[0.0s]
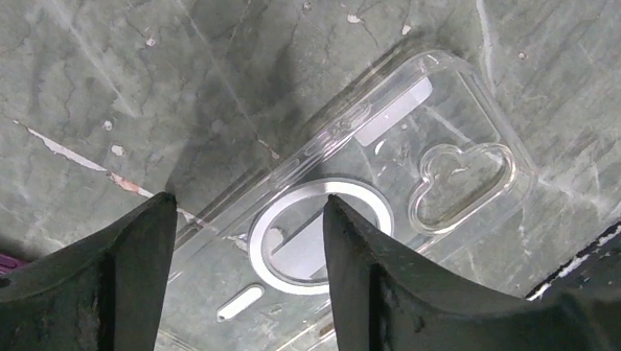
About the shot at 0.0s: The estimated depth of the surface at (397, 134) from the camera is 6 inches.
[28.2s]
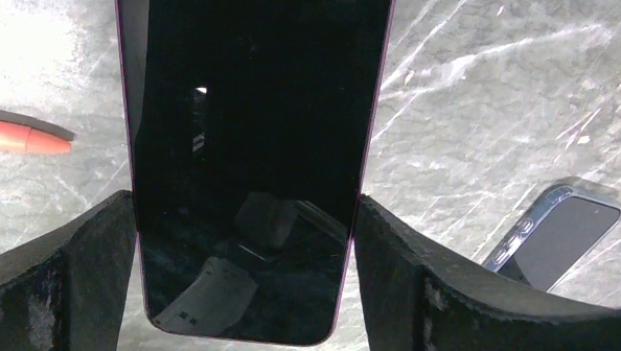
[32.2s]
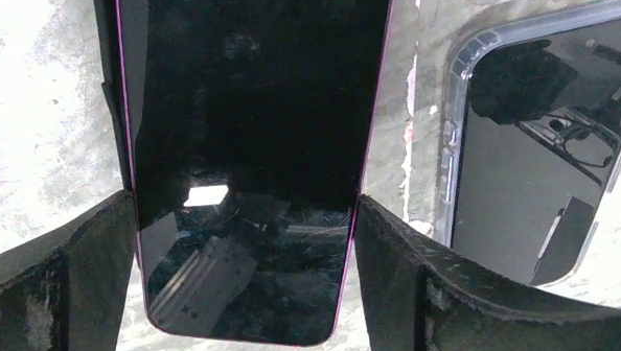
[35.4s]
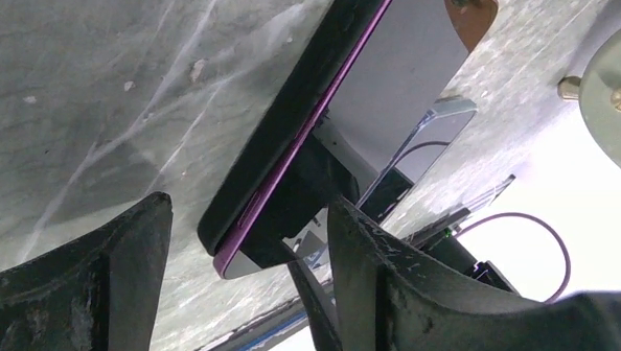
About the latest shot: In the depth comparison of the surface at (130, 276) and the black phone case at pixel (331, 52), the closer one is the surface at (130, 276).
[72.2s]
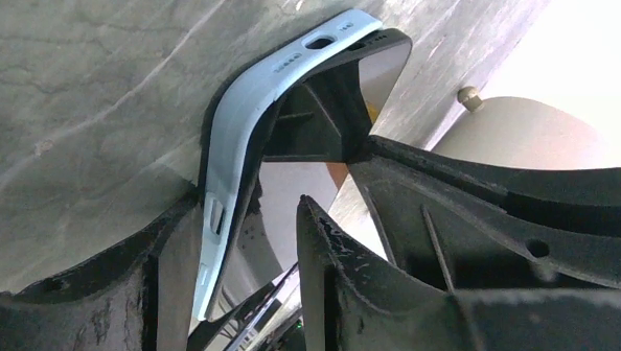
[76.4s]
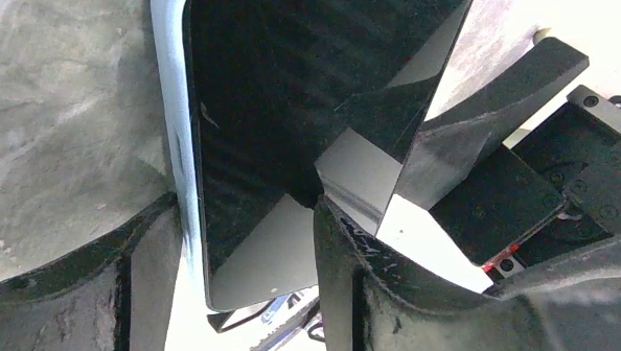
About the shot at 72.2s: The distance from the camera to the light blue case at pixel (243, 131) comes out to 5 inches.
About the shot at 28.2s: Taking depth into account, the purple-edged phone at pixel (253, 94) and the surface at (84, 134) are 4 inches apart.
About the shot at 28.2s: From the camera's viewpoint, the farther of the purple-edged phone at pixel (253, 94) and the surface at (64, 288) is the purple-edged phone at pixel (253, 94).
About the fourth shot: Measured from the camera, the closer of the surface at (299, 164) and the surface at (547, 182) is the surface at (299, 164).
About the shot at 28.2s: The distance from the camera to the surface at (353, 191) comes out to 6 inches.
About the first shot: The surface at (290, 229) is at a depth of 7 inches.
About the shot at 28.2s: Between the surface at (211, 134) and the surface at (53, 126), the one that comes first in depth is the surface at (211, 134).
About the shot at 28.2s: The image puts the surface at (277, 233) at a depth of 6 inches.
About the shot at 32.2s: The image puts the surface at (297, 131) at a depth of 5 inches.
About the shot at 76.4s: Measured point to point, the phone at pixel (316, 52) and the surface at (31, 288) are 3 inches apart.
